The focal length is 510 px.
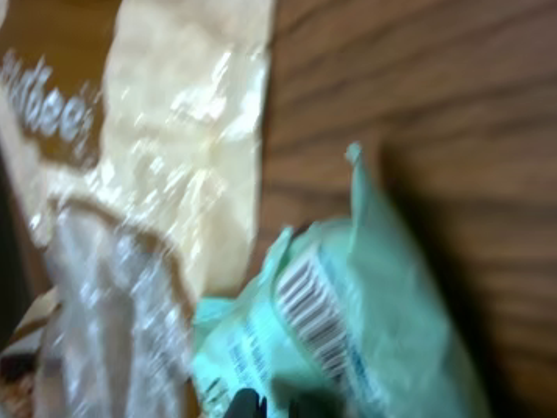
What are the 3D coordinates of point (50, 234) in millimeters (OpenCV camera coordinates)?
(-72, 8, 162)

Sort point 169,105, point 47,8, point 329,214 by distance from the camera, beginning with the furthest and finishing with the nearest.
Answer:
point 47,8 → point 169,105 → point 329,214

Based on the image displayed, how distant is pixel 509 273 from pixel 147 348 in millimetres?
108

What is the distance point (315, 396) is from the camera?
85 millimetres

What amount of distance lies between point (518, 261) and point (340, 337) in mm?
28

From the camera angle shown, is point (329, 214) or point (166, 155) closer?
point (329, 214)

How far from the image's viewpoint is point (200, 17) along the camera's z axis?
0.119 metres

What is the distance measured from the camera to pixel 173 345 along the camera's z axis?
0.467ft

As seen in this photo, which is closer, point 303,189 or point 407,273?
point 407,273

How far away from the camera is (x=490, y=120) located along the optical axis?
0.071 m

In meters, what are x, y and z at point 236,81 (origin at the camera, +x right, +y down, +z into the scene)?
(-0.009, -0.028, 0.113)

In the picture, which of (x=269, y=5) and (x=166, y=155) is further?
(x=166, y=155)

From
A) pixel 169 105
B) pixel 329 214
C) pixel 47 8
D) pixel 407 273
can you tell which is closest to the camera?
pixel 407 273

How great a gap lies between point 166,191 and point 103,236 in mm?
26

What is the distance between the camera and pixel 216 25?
116 millimetres

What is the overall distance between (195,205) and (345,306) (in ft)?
0.220

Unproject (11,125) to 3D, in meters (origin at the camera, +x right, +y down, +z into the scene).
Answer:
(-0.091, -0.028, 0.175)

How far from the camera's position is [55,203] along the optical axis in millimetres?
152

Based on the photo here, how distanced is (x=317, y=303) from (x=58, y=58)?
10.8 cm

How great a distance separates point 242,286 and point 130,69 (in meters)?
0.062

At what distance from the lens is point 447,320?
0.232 feet

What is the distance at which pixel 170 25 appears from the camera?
0.125m

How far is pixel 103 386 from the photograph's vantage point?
0.538ft
